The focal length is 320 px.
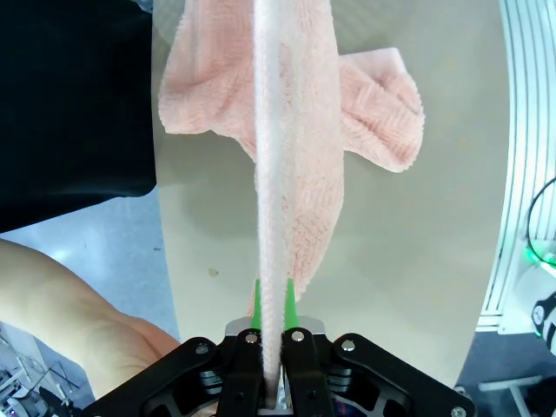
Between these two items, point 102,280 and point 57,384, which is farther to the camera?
point 57,384

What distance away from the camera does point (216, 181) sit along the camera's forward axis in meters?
0.523

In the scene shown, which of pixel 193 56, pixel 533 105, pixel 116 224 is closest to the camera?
pixel 193 56

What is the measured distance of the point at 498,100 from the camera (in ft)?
1.233

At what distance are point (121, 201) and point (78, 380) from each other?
6.747ft

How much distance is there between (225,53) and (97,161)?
260 mm

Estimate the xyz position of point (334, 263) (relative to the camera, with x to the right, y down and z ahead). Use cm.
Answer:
(9.4, 8.2, 51.0)

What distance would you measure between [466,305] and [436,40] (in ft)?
1.446

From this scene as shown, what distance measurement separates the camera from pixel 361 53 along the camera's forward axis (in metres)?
0.404

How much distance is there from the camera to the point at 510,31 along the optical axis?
43.8 centimetres

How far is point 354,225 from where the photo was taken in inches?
19.12

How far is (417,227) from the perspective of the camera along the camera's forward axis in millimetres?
461

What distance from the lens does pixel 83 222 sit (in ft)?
5.901

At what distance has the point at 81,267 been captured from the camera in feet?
6.268

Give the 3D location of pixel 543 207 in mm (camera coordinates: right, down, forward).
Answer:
(579, -15, 508)

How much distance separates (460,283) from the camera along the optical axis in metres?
0.463

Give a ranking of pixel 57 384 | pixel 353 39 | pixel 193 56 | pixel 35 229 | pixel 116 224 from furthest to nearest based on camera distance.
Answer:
pixel 57 384 > pixel 35 229 > pixel 116 224 > pixel 353 39 > pixel 193 56

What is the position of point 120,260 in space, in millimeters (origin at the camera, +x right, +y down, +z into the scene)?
(-976, 287, 1787)

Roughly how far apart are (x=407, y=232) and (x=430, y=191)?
7.4cm

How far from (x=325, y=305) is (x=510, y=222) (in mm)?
435

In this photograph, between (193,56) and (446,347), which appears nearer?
(193,56)

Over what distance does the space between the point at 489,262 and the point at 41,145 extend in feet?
2.303

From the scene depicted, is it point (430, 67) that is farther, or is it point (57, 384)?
point (57, 384)
